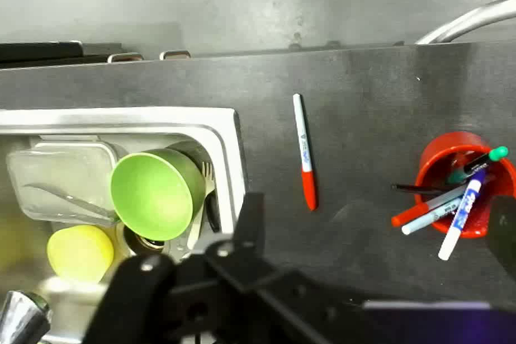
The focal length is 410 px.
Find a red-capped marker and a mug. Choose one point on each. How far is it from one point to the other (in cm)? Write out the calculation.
Red-capped marker: pixel (304, 146), depth ~ 48.4 cm
Mug: pixel (436, 150), depth ~ 39.4 cm
Offset across the image ~ 12.6 cm
Depth offset = 48.4 - 39.4 = 9.0 cm
Straight-line distance = sqrt(offset across the image**2 + depth offset**2) = sqrt(12.6**2 + 9.0**2) = 15.5 cm
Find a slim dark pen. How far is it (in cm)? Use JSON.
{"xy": [406, 187], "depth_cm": 41.8}
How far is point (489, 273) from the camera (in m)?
0.480
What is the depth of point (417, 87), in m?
0.439
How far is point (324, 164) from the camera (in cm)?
49.3
